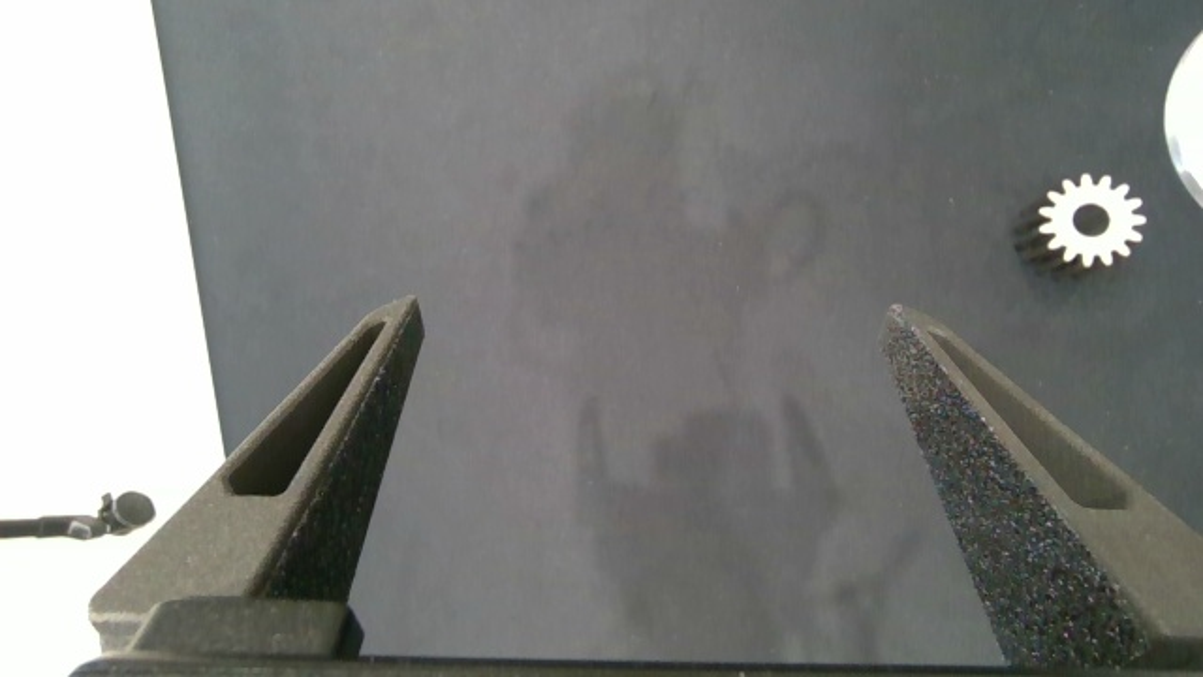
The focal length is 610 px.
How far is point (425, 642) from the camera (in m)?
0.33
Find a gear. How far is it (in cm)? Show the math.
Location: (1087, 194)
Endpoints: (1093, 181), (1093, 262)
Span in pixels = 262 - 181 = 81 px
True span: about 3.7 cm
Distance from the camera = focal length * true span / span in pixels = 610 * 3.7 / 81 = 27.9 cm
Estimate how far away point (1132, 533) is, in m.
0.07
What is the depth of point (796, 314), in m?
0.31
